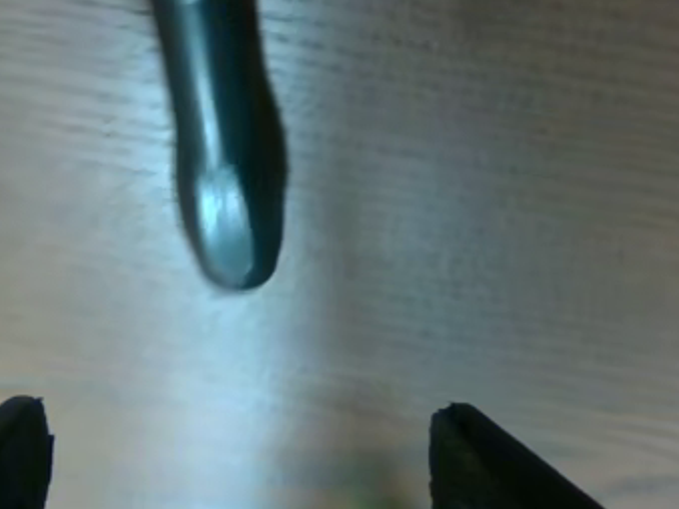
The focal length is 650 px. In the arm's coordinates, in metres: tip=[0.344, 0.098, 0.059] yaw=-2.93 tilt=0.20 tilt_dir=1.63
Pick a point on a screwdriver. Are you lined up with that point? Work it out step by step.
Screwdriver: at (223, 171)
Where the gripper would land: (247, 216)
Gap right in the image ~ -0.005 m
Gap up in the image ~ 0.010 m
Image right, in the arm's axes = (cos(yaw), sin(yaw)) = (cos(-2.93), sin(-2.93)) = (-0.978, -0.210)
Image up, in the arm's axes = (-sin(yaw), cos(yaw)) = (0.210, -0.978)
Move = gap right * image right + gap up * image up = -0.005 * (-0.978, -0.210) + 0.010 * (0.210, -0.978) = (0.007, -0.009) m
New position = tip + move = (0.344, 0.098) + (0.007, -0.009) = (0.351, 0.089) m
Distance to move = sqrt(0.007**2 + (-0.009)**2) = 0.011 m
Lined up (within 0.02 m)? 0.011 < 0.02, so yes
